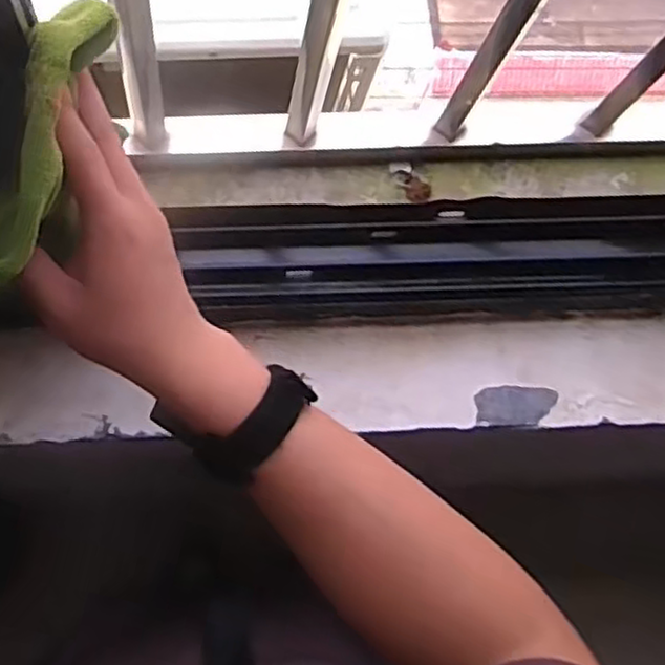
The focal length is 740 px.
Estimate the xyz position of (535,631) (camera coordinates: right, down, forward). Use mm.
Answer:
(92, 139, 384)

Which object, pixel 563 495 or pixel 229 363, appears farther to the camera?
pixel 563 495

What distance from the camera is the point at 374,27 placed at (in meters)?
0.768

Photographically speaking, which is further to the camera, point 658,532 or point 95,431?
point 658,532

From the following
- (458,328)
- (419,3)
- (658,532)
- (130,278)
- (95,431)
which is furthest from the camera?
(658,532)

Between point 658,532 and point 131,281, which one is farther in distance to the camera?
point 658,532

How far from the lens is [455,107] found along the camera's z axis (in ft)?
1.970

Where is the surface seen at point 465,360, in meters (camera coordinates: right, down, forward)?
(0.100, 0.019, 0.610)

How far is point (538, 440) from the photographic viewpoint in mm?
2367

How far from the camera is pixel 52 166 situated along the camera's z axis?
11.34 inches

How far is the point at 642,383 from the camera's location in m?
0.629

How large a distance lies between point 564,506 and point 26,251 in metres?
2.254

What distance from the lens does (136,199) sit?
35.0 cm

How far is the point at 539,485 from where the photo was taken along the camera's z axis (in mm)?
2371

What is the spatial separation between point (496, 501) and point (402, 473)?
2.123 meters

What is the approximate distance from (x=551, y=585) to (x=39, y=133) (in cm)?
237.4

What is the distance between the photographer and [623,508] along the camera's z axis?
2.266 metres

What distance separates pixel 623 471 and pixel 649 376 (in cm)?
173.0

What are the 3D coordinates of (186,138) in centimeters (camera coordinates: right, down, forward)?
(-12.5, -16.5, 61.1)

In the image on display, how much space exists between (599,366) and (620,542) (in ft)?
5.953

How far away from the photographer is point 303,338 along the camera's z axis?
0.595 metres

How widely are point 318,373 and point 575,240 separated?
23.0cm

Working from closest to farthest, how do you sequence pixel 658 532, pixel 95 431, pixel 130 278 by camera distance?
1. pixel 130 278
2. pixel 95 431
3. pixel 658 532
